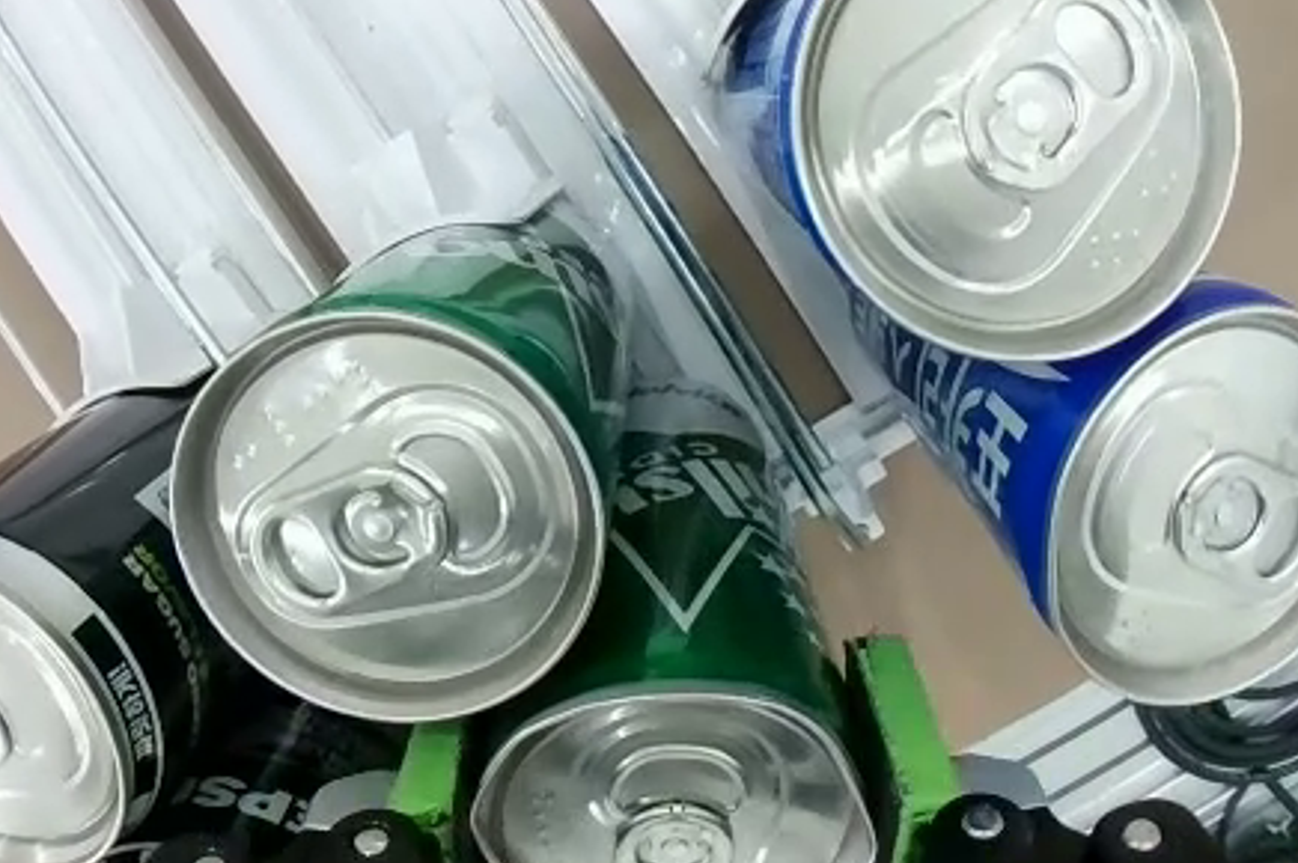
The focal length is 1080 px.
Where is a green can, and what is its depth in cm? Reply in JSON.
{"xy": [394, 471], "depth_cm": 11.7}
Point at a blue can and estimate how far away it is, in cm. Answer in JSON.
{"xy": [1180, 486], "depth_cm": 10.8}
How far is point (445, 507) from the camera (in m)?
0.12
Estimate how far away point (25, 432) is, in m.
0.29
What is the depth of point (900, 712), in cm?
12.0
